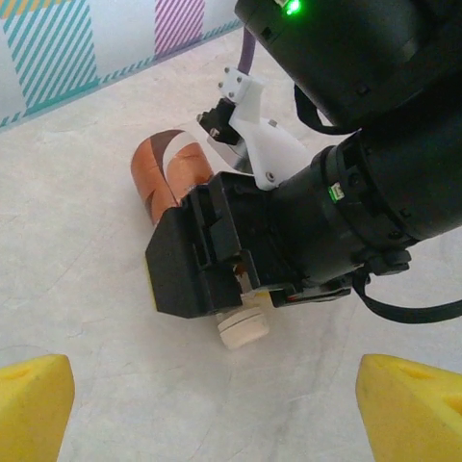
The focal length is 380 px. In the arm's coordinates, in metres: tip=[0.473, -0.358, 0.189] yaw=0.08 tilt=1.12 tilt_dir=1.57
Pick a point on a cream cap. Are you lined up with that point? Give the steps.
Cream cap: at (243, 328)
Going straight down, the gripper lands at: (169, 461)
Offset right in the image ≈ 0.041 m
Offset up in the image ≈ 0.071 m
Image right, in the arm's axes = (cos(yaw), sin(yaw)) = (cos(0.08), sin(0.08)) = (0.997, 0.080)
Image up, in the arm's axes = (-sin(yaw), cos(yaw)) = (-0.080, 0.997)
Move = offset right * image right + offset up * image up = 0.041 * (0.997, 0.080) + 0.071 * (-0.080, 0.997) = (0.035, 0.074) m
Target = tip + move = (0.473, -0.358) + (0.035, 0.074) = (0.508, -0.284) m
Length of the move = sqrt(0.035^2 + 0.074^2) = 0.082 m
Lined up (within 0.02 m)? 0.082 >= 0.02, so no
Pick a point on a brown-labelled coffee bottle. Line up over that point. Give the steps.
Brown-labelled coffee bottle: at (171, 172)
Going straight down, the gripper lands at: (169, 461)
Offset right in the image ≈ -0.014 m
Offset up in the image ≈ 0.168 m
Image right, in the arm's axes = (cos(yaw), sin(yaw)) = (cos(0.08), sin(0.08)) = (0.997, 0.080)
Image up, in the arm's axes = (-sin(yaw), cos(yaw)) = (-0.080, 0.997)
Move = offset right * image right + offset up * image up = -0.014 * (0.997, 0.080) + 0.168 * (-0.080, 0.997) = (-0.027, 0.166) m
Target = tip + move = (0.473, -0.358) + (-0.027, 0.166) = (0.446, -0.192) m
Length of the move = sqrt((-0.027)^2 + 0.166^2) = 0.168 m
Lined up to begin with (within 0.02 m)? 0.168 >= 0.02, so no
